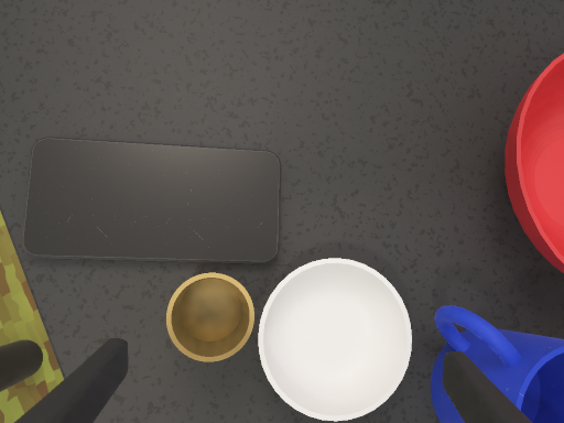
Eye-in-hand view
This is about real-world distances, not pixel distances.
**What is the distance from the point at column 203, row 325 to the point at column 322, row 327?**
3 inches

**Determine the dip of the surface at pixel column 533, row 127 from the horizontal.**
36°

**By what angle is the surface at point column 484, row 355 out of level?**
90°

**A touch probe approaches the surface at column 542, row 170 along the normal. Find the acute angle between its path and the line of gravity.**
0°

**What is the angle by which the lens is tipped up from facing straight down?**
12°

